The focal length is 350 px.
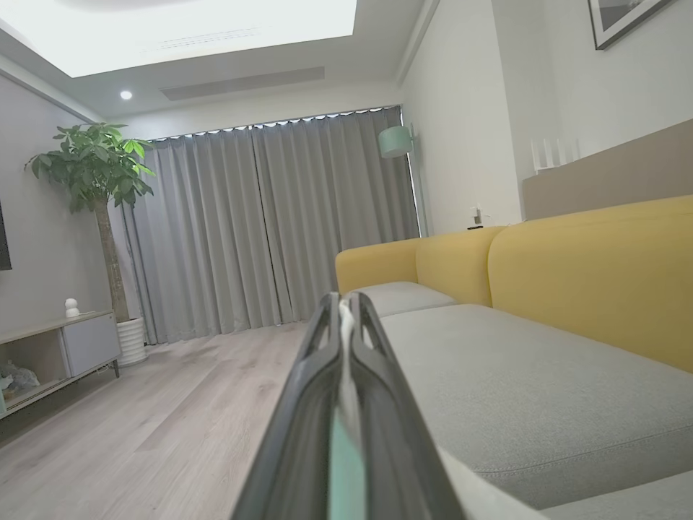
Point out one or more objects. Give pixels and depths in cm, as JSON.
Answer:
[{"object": "wooden floor", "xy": [169, 419], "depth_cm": 159.7}, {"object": "potted plant", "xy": [97, 166], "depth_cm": 262.8}]

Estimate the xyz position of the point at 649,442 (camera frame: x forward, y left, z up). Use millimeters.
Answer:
(488, -443, -266)

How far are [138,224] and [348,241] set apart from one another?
211.1 centimetres

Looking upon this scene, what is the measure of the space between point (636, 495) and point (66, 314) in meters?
3.17

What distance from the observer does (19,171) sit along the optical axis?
2299mm

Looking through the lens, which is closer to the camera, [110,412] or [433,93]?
[110,412]

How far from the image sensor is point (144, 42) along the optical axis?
2709 mm

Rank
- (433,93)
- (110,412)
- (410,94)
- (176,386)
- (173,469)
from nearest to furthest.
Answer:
(173,469), (110,412), (176,386), (433,93), (410,94)

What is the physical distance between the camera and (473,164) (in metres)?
2.26

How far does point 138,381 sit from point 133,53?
8.161ft

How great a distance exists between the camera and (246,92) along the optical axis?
11.456ft

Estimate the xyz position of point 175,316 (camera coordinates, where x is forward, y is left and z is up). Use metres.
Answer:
(3.504, 1.732, -0.573)

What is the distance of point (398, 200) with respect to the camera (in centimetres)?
369.2

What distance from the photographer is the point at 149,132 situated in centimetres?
351.1

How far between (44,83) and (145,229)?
1.40 meters

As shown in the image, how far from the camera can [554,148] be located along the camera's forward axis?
1.76 meters

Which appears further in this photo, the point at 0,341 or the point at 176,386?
the point at 176,386

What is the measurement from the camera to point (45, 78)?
263.3cm
